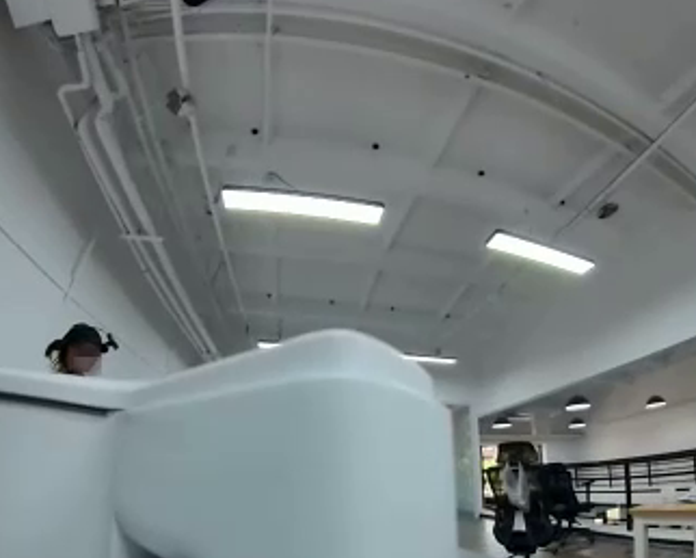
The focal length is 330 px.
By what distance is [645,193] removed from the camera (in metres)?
2.45

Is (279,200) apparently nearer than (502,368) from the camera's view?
Yes

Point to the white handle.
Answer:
(282, 520)

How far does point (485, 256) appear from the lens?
382.2cm

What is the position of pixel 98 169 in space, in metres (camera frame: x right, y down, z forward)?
(-1.529, -0.765, 1.836)

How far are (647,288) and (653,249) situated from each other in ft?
1.40

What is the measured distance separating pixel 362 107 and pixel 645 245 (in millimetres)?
3212

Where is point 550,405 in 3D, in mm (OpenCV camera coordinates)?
(3591, 2045, 4856)

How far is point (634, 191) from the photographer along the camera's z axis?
2477mm

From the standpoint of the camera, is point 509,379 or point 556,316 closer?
point 556,316

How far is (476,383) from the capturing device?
556.8cm

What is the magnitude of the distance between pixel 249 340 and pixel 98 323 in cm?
324.4

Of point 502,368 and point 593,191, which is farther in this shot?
point 502,368

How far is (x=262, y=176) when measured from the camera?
3.00m

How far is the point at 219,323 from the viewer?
5092mm

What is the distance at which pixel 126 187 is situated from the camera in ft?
6.56

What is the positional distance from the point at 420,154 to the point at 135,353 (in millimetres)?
3309

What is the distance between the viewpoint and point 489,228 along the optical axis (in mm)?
3416
